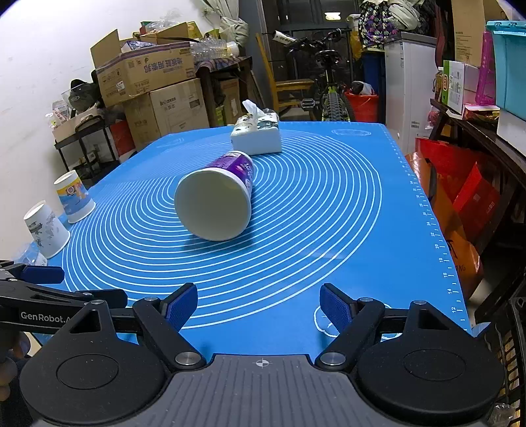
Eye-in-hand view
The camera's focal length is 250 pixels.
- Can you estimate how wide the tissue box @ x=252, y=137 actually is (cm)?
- 8.7 centimetres
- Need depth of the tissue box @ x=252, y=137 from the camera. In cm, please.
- 42.0 centimetres
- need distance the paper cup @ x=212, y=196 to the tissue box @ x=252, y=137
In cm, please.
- 23.1 centimetres
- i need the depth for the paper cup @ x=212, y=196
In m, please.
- 0.235 metres
